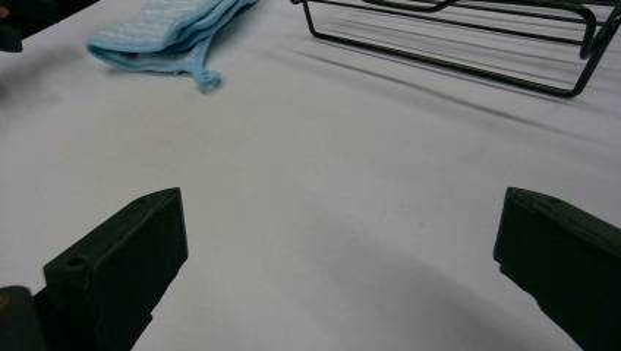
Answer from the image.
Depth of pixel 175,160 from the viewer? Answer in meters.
0.220
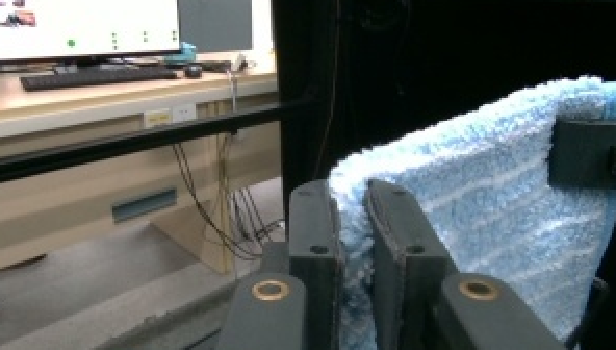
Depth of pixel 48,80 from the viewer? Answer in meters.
1.316
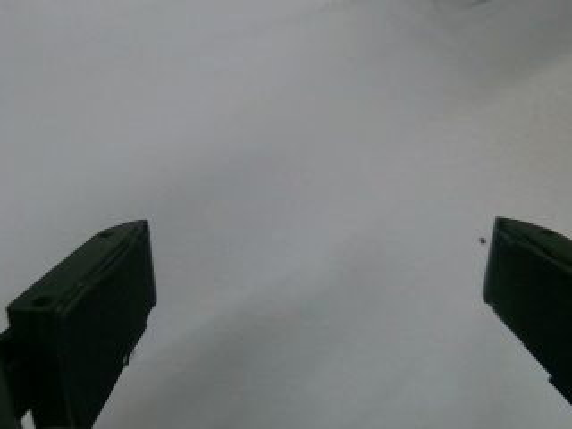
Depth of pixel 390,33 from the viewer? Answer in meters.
0.261
